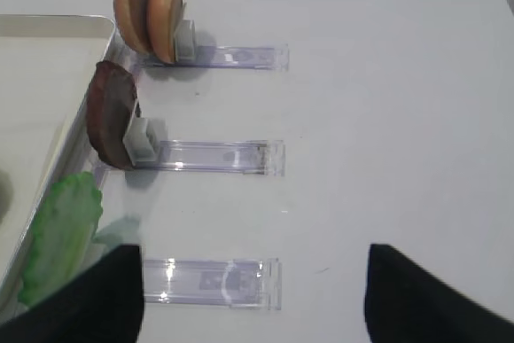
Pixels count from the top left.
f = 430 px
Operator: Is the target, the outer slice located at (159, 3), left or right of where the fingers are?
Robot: left
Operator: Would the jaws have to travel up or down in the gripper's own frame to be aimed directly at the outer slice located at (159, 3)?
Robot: up
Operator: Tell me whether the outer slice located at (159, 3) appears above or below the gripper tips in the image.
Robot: above
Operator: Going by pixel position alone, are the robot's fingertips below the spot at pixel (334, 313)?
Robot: no
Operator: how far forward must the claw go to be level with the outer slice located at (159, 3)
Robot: 307 millimetres
